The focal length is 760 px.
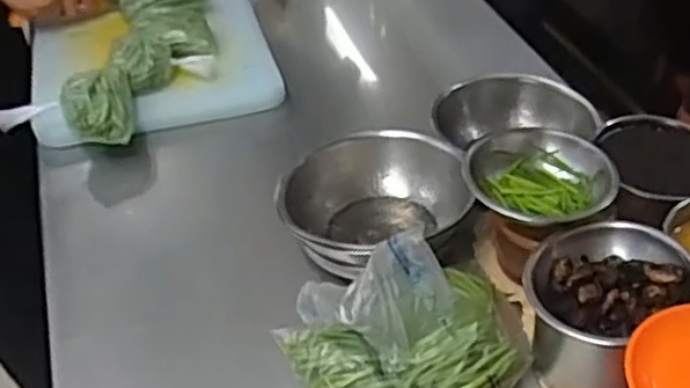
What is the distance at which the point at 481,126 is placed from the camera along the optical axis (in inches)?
41.76

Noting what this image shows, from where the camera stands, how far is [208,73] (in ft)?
4.035

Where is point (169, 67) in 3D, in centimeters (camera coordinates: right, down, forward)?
(-24.5, -18.4, 121.2)

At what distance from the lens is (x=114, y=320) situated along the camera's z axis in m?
0.891

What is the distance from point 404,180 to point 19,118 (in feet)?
1.750

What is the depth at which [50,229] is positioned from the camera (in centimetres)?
103.8

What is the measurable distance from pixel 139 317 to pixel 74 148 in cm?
36.4

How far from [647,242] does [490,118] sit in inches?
15.04

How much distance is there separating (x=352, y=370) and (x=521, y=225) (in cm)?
24.5

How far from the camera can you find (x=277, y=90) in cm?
122.6

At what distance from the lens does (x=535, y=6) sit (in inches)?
93.06

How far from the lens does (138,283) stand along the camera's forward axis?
36.70 inches

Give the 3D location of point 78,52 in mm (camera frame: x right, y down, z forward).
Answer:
(-394, -215, 1301)

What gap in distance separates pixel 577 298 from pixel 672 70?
5.442 feet

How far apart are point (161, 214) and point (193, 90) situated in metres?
0.271

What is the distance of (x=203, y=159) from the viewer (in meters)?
1.107

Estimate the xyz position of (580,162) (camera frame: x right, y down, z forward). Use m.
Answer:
(0.277, -0.038, 0.862)

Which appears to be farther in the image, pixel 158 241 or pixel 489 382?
pixel 158 241

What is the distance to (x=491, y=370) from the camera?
0.736 meters

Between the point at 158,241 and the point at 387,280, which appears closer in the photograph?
the point at 387,280
